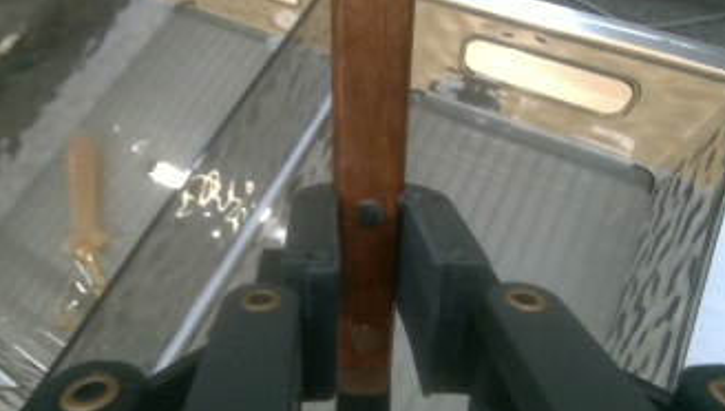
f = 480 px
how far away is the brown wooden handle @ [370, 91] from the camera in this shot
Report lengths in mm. 79
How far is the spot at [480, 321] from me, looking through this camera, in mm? 70
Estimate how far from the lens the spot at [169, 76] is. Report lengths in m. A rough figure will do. 0.32
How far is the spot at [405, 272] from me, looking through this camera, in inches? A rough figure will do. 3
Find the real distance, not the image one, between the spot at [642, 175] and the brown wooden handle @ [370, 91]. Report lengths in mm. 244
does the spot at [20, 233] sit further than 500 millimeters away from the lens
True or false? False
